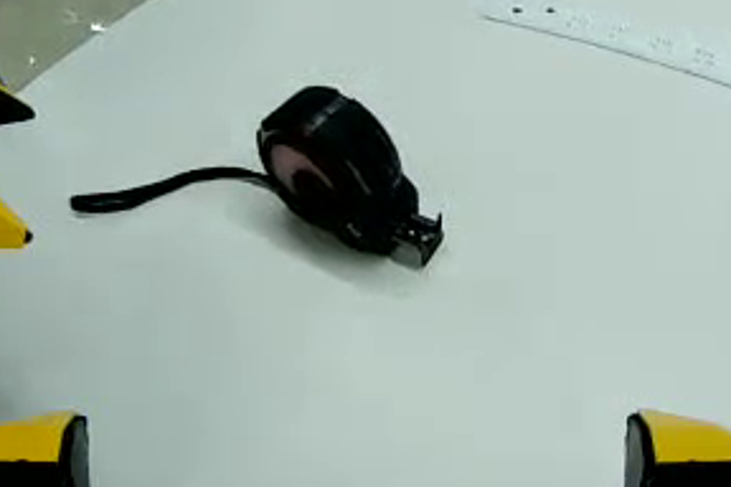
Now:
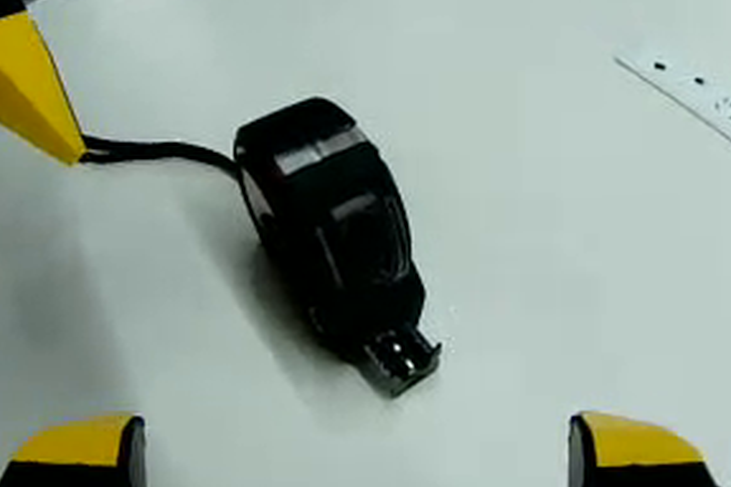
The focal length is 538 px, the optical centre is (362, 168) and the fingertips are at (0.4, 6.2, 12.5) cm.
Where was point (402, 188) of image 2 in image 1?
[382, 123]
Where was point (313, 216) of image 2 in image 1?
[341, 154]
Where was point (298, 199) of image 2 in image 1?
[329, 144]
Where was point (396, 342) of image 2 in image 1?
[409, 229]
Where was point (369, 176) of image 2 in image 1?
[364, 118]
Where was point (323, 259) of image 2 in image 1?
[355, 180]
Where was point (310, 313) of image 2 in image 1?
[349, 228]
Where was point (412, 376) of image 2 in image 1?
[432, 244]
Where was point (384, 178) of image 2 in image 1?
[371, 118]
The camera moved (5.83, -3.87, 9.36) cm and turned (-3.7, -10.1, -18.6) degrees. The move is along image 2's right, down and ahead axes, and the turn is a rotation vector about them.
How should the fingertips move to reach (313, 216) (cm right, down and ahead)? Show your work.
In image 1: (341, 154)
Lens distortion: small
With the camera's turn undone = (341, 154) rotated by (3.7, 10.1, 18.6) degrees = (446, 129)
Shift in x = 446 - 313 = 133 px
Pixels from centre = 446 - 362 = 84 px
Depth = (focal length × move right - pixels from centre × move ahead) / shift = (538 × 5.83 - 84 × 9.36) / 133 = (3136.54 - 786.24) / 133 = 2350.3 / 133 = 17.7 cm
Right of the camera = (x - centre x) × depth / focal length = (313 - 362) × 17.7 / 538 = -1.6 cm
Down from the camera = (y - centre y) × depth / focal length = (216 - 168) × 17.7 / 538 = 1.6 cm
Offset = (right, down, depth) - fingertips = (-1.6, 1.6, 17.7) - (0.4, 6.2, 12.5) = (-2.0, -4.6, 5.2) cm
Would the fingertips close on that exact spot? no
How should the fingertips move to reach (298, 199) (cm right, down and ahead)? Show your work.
In image 1: (329, 144)
Lens distortion: small
With the camera's turn undone = (329, 144) rotated by (3.7, 10.1, 18.6) degrees = (438, 115)
Shift in x = 438 - 298 = 140 px
Pixels from centre = 438 - 362 = 76 px
Depth = (focal length × move right - pixels from centre × move ahead) / shift = (538 × 5.83 - 76 × 9.36) / 140 = (3136.54 - 711.36) / 140 = 2425.18 / 140 = 17.3 cm
Right of the camera = (x - centre x) × depth / focal length = (298 - 362) × 17.3 / 538 = -2.1 cm
Down from the camera = (y - centre y) × depth / focal length = (199 - 168) × 17.3 / 538 = 1.0 cm
Offset = (right, down, depth) - fingertips = (-2.1, 1.0, 17.3) - (0.4, 6.2, 12.5) = (-2.5, -5.2, 4.8) cm
Would the fingertips close on that exact spot? no
